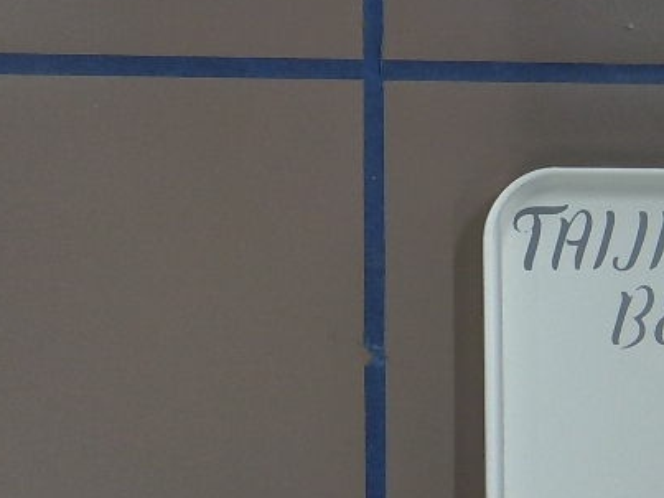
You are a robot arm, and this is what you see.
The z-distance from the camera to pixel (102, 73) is 35.5 centimetres.
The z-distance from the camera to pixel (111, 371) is 35.3 centimetres.
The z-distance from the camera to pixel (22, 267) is 35.1 centimetres.
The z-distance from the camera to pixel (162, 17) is 35.7 centimetres.
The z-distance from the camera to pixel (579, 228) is 36.9 centimetres.
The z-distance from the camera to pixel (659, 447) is 37.1 centimetres.
